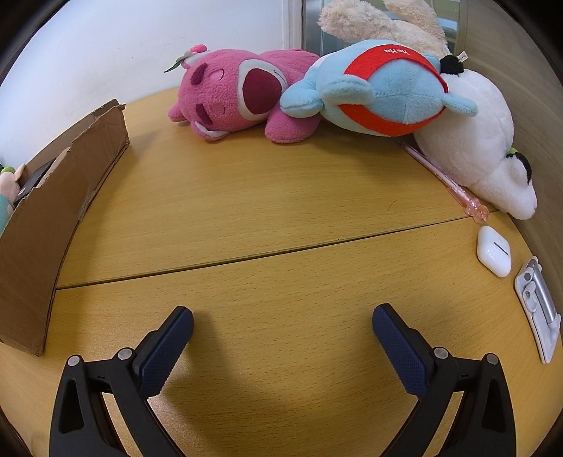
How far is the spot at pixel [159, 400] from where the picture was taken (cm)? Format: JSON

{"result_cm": 8.1}

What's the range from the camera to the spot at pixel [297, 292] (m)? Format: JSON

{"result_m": 0.123}

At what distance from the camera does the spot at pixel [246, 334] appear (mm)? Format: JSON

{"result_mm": 109}

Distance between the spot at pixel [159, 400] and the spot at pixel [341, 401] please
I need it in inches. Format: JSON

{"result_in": 3.9}

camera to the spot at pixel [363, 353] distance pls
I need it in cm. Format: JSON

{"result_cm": 10.1}

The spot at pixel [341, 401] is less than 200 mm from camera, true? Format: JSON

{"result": true}

